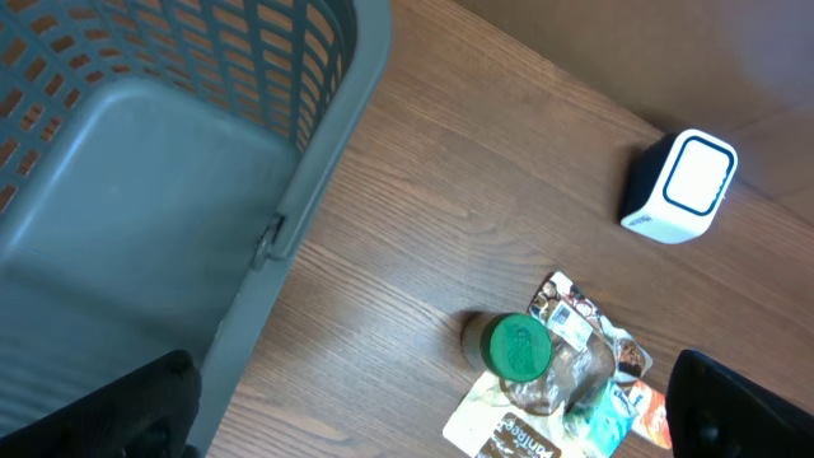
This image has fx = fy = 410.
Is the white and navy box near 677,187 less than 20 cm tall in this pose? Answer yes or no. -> yes
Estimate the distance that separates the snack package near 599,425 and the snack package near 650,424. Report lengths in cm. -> approx. 9.5 cm
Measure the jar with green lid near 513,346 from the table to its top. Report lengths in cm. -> approx. 8.6 cm
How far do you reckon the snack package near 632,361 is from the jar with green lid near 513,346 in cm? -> approx. 18.3 cm
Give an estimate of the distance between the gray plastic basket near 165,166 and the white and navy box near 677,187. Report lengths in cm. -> approx. 58.0 cm
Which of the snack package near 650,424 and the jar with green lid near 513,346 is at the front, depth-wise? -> the jar with green lid
